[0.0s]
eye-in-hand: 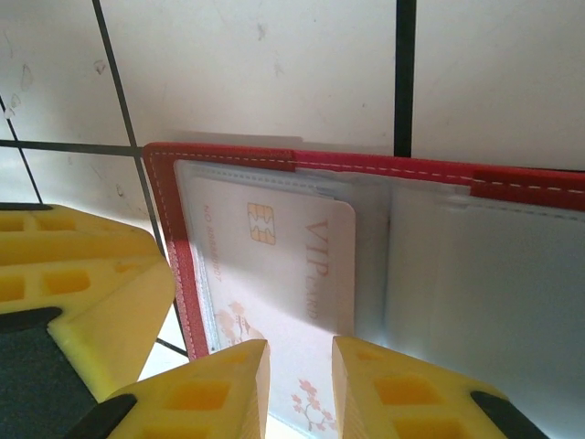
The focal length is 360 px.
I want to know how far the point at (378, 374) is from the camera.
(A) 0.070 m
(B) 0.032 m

(A)

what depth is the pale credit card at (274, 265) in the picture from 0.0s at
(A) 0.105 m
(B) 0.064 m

(A)

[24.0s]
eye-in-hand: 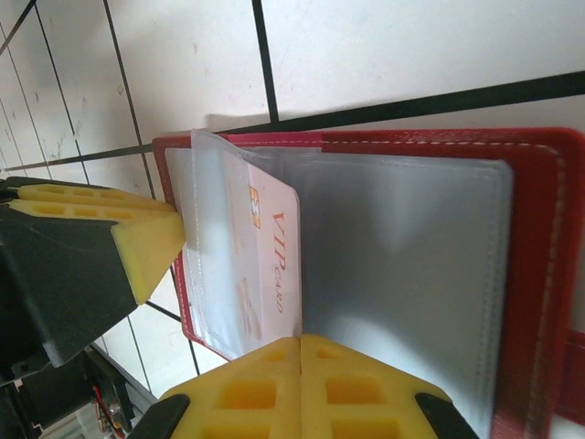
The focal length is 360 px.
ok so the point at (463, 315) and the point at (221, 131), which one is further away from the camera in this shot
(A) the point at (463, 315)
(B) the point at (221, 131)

(B)

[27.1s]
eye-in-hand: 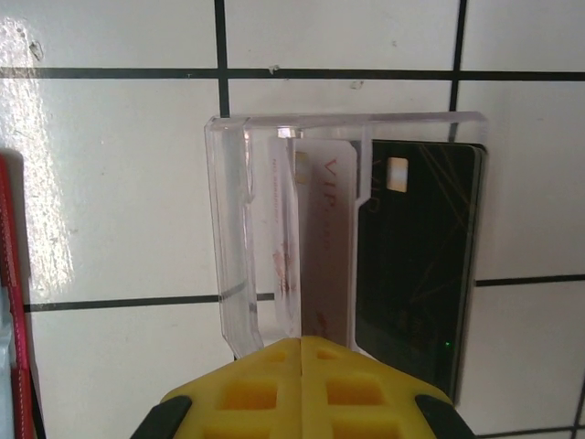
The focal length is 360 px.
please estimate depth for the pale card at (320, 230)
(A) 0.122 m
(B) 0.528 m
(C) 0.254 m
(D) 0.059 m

(A)

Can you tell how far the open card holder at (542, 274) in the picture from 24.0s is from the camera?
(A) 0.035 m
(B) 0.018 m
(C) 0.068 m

(C)

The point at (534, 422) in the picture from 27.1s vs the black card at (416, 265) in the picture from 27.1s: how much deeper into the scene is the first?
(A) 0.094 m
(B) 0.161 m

(A)

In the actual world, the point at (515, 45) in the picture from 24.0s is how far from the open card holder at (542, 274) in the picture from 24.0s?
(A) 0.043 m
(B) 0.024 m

(A)

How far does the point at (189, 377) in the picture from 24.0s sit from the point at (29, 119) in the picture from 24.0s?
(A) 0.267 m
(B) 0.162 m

(A)

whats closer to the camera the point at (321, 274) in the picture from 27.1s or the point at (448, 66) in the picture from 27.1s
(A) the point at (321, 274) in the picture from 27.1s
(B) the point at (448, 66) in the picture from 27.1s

(A)

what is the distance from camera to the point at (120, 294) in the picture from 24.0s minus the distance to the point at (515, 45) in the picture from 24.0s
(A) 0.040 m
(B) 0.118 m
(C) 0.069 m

(C)

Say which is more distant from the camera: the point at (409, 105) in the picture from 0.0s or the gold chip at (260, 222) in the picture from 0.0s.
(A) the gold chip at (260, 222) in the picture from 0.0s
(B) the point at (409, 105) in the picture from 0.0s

(A)

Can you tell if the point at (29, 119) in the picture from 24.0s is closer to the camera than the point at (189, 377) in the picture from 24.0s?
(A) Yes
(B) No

(B)

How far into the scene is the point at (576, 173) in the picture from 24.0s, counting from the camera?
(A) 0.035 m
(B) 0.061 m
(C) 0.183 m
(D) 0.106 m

(B)

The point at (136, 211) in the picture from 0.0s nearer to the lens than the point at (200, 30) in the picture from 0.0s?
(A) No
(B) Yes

(A)

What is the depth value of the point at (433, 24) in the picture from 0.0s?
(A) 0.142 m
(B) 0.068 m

(B)

